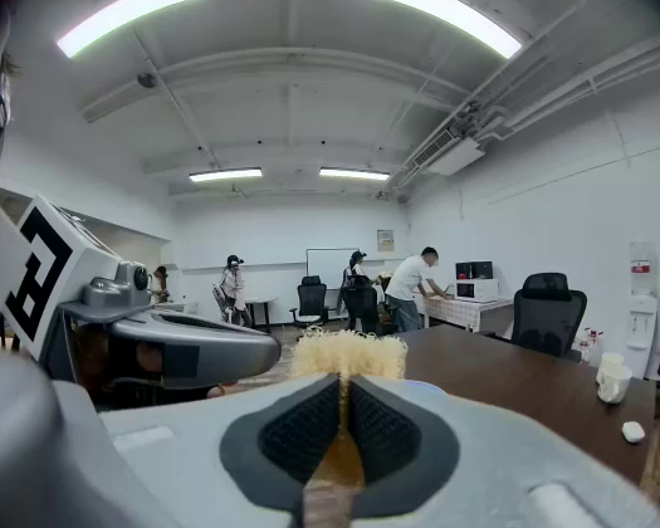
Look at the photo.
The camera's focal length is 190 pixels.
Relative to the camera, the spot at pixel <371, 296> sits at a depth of 2.04 m.
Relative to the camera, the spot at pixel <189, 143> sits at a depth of 2.84 m.
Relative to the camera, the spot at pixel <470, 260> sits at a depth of 3.09 m.
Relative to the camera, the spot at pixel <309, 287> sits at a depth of 3.47 m.
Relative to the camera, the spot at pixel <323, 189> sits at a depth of 4.69 m.
